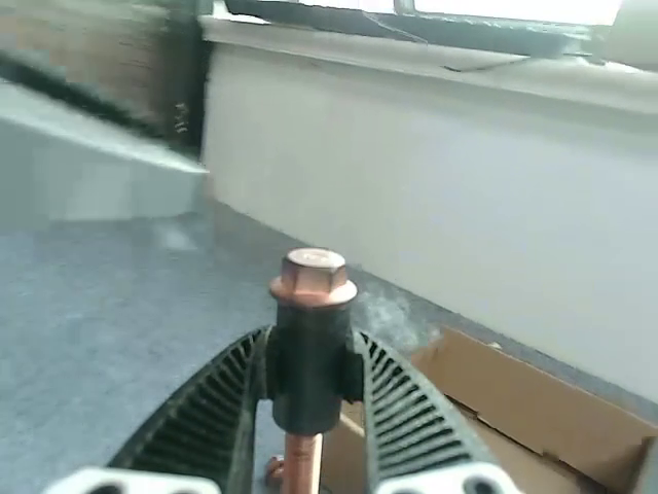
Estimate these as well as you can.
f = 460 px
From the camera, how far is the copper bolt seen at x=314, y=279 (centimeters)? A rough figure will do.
Maybe 11 cm.
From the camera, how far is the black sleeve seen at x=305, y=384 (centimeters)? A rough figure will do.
Maybe 11 cm.
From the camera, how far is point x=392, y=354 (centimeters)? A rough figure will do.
Maybe 11 cm.
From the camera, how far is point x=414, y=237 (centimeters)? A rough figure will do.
Maybe 54 cm.
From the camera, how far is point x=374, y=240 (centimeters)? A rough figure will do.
Maybe 58 cm.
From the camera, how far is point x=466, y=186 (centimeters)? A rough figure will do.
Maybe 49 cm.
